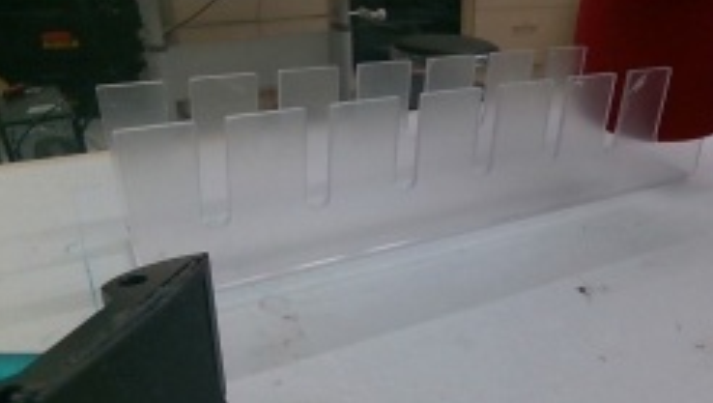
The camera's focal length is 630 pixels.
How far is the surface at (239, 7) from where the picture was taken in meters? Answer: Roughly 2.36 metres.
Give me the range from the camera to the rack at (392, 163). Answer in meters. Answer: Roughly 0.27 metres.
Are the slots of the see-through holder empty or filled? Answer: Empty
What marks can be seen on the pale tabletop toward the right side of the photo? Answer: The tabletop has a few small dark specks and smudges on it.
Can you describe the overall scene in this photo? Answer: A clear, slotted plastic rack stands on a pale work surface, with a black gripper part intruding at the lower left. Behind it are a large red object on the right and a cluttered, darker background that looks like a workshop or lab.
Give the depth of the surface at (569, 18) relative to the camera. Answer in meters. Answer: Roughly 3.13 metres.
